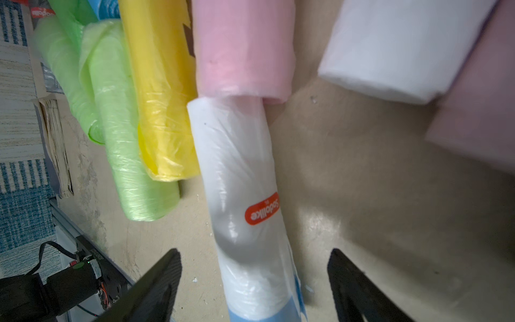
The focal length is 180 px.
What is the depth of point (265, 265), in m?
0.103
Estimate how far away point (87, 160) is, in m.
0.314
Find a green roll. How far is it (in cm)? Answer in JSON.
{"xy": [149, 198], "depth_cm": 15.3}
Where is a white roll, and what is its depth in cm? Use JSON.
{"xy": [229, 128], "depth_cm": 9.3}
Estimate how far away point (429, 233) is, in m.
0.088
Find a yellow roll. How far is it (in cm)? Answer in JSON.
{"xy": [156, 20], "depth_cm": 11.5}
